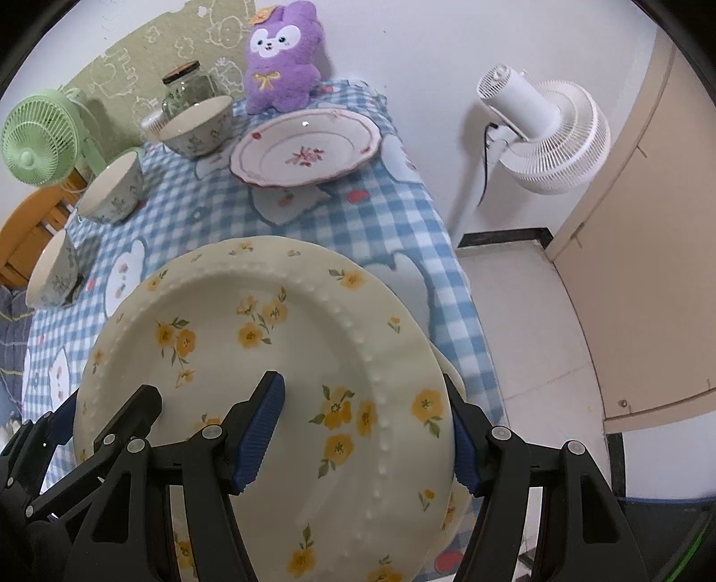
<question>Give me the depth of the point at x=300, y=301. I need it in inches. A rough figure will do. Write numbers in words.</question>
<answer>five inches</answer>
<question>Give me the depth of the point at x=280, y=240. I need it in inches. A rough figure will do. Write numbers in words.</question>
<answer>five inches</answer>
<question>Give me the depth of the point at x=251, y=421. I need it in inches. A rough figure will do. Write numbers in words.</question>
<answer>three inches</answer>
<question>Give me the depth of the point at x=172, y=225. I need it in inches. A rough figure will do. Write numbers in words.</question>
<answer>eleven inches</answer>
<question>Give me the depth of the point at x=354, y=391. I need it in inches. A rough figure will do. Write numbers in words.</question>
<answer>four inches</answer>
<question>Give me the depth of the point at x=481, y=87. I need it in inches. A rough figure will do. Write numbers in words.</question>
<answer>fourteen inches</answer>
<question>Please tell me the depth of the point at x=351, y=89 as seen from the camera. I need it in inches. A rough figure will do. Write numbers in words.</question>
<answer>fifteen inches</answer>
